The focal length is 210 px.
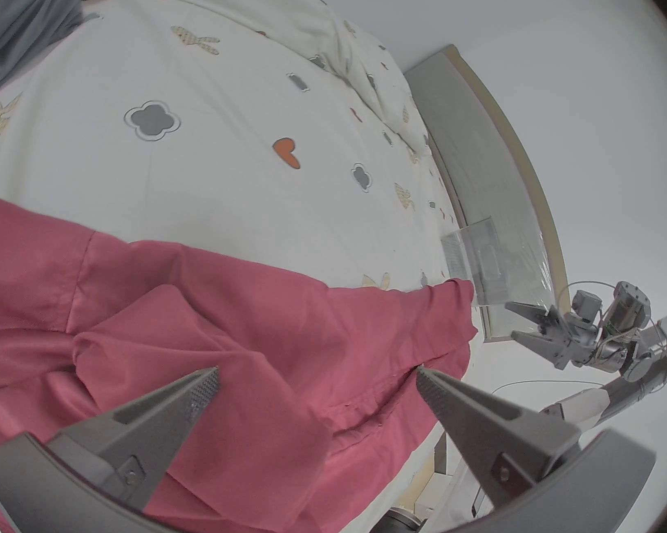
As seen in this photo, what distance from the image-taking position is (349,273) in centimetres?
24.0

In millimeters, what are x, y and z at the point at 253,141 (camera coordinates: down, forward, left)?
(-128, 186, 79)

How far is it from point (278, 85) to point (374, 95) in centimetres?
30.6

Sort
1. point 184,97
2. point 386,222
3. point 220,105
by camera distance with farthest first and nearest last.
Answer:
point 386,222, point 220,105, point 184,97

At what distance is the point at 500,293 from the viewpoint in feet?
1.54

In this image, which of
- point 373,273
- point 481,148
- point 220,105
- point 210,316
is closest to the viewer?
point 210,316

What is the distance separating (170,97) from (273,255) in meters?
0.18

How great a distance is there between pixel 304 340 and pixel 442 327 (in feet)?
0.95

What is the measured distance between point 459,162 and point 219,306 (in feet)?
3.66

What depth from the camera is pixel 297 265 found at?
190 mm

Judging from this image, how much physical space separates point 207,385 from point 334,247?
0.18 meters

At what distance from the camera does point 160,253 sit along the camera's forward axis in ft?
0.33

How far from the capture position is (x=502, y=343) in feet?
2.49

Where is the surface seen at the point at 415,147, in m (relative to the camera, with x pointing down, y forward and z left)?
(-0.371, 0.596, -0.262)

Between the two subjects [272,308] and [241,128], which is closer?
[272,308]

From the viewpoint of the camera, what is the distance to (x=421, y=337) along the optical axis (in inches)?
12.50

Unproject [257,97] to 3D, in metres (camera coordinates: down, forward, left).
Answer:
(-0.208, 0.206, 0.088)

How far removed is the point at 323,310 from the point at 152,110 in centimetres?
22.8

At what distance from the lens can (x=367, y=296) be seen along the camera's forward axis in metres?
0.21

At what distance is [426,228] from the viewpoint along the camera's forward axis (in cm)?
48.6

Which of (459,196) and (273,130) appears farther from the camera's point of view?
(459,196)

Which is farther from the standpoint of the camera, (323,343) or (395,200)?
(395,200)

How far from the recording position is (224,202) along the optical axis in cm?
15.2
